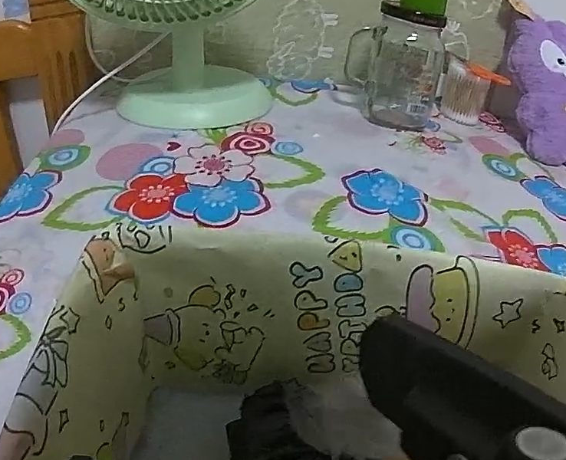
Out of the point at [44, 236] and the point at [403, 446], which one is the farther away? Answer: point at [44, 236]
Out of the point at [235, 403] and the point at [176, 272], which one is the farther away? Answer: point at [235, 403]
Out of the point at [271, 415] and the point at [214, 90], which one is the farther away? Answer: point at [214, 90]
Quick one: depth of the point at [230, 372]? I need it in inches. Just the number. Answer: 7.7
Tell me how far it is between the point at [403, 446] and the point at [176, 272]. I need it in inches. Just the number. Answer: 4.7
